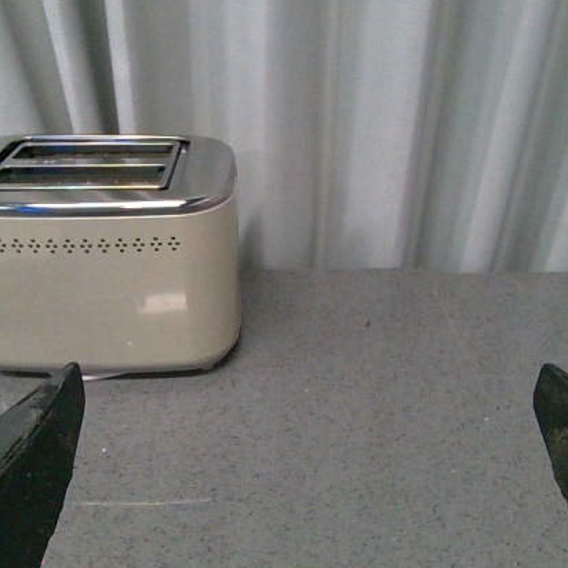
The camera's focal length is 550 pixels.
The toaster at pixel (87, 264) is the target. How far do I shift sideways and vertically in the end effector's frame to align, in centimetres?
Shift 13.9 centimetres to the left and 15.3 centimetres down.
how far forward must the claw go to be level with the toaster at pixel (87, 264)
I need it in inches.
About 11.6 inches along the axis.
